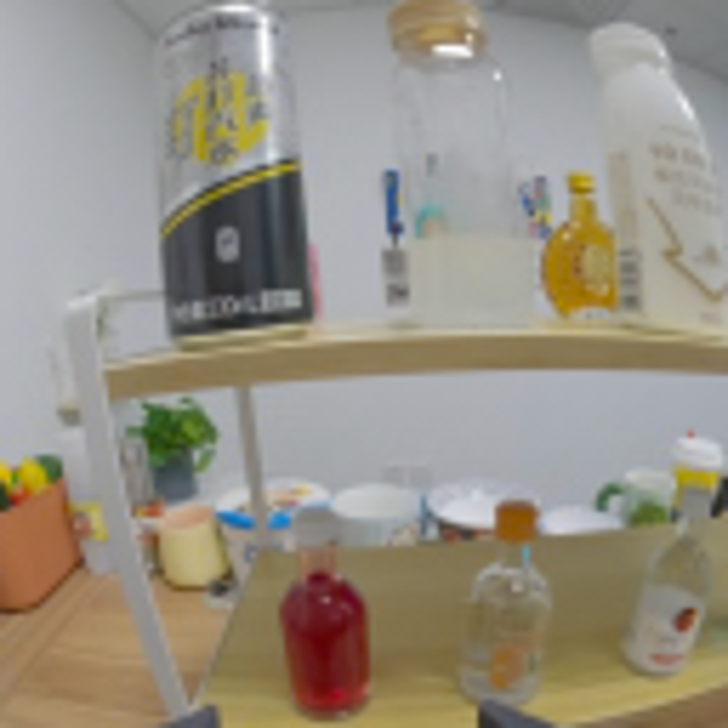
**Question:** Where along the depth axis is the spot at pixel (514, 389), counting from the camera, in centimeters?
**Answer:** Around 199 centimeters

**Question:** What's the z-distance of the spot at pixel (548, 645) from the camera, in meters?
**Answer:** Around 0.23 meters

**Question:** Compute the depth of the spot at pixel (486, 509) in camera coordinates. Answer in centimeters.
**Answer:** Around 62 centimeters

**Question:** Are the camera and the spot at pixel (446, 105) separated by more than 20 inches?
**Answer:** Nope

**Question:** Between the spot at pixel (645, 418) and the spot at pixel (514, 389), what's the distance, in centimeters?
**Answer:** Around 67 centimeters

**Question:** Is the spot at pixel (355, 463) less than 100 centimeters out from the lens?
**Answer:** Nope

